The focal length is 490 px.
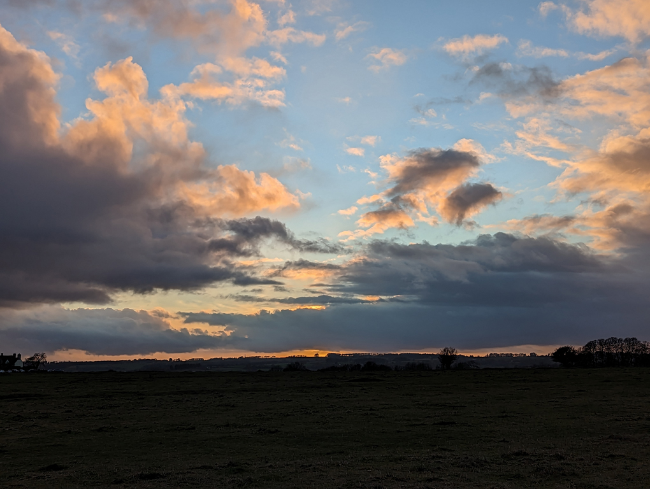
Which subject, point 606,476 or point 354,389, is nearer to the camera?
point 606,476

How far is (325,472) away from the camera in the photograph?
20984 millimetres

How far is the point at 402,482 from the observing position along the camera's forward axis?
18.7 metres

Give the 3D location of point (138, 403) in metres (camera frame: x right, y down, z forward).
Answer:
(-20.88, 17.81, 54.75)

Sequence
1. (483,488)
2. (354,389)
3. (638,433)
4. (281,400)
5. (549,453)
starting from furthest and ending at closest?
(354,389)
(281,400)
(638,433)
(549,453)
(483,488)

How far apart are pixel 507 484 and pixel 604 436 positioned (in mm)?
13594

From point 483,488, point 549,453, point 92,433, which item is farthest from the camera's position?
point 92,433

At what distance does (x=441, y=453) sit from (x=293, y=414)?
20.4m

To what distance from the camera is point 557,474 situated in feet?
63.6

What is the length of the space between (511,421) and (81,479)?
28.0 metres

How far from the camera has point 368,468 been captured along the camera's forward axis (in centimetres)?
2147

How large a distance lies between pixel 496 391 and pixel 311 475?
45.5 metres

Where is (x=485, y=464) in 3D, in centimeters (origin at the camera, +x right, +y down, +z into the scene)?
(711, 973, 2159)

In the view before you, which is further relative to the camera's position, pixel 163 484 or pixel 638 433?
pixel 638 433

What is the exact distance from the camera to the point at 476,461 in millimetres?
22188

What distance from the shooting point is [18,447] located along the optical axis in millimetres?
29297

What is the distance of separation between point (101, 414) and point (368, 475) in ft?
114

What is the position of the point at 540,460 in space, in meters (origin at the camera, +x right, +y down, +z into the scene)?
(9.66, 9.69, 21.95)

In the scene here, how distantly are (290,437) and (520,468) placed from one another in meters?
15.3

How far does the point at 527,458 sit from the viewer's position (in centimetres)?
2245

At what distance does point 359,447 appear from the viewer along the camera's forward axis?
27031mm

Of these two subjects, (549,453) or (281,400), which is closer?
(549,453)

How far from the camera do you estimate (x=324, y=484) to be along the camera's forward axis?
18.8 m
